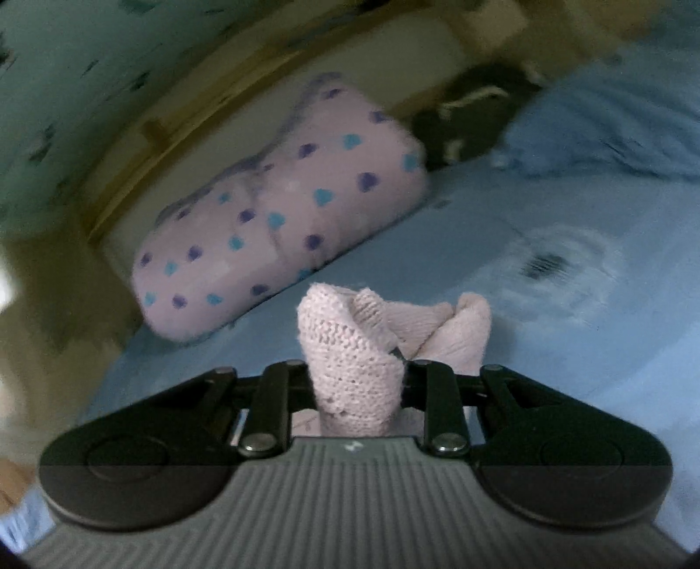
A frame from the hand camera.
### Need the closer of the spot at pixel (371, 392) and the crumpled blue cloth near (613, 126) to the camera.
the spot at pixel (371, 392)

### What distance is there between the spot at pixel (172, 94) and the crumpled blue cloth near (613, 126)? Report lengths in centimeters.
144 cm

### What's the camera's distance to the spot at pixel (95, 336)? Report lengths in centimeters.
104 cm

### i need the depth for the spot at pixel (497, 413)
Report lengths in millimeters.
68 mm

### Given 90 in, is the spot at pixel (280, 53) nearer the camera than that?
yes

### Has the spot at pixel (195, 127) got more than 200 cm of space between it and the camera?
no

